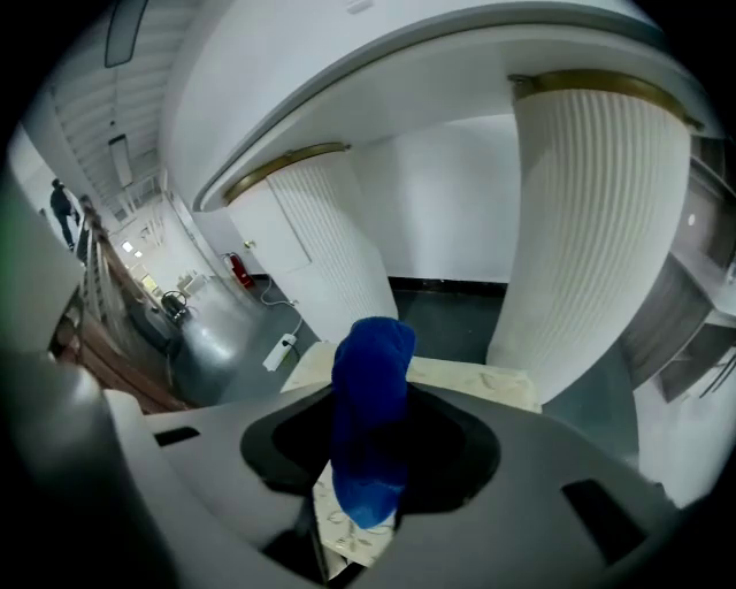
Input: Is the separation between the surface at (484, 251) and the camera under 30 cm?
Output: no
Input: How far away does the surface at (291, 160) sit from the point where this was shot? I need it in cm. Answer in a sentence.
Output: Seen from the camera, the surface at (291, 160) lies at a depth of 30.1 cm.
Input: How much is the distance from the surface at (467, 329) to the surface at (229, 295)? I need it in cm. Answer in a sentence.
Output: distance from the surface at (467, 329) to the surface at (229, 295) is roughly 252.1 cm
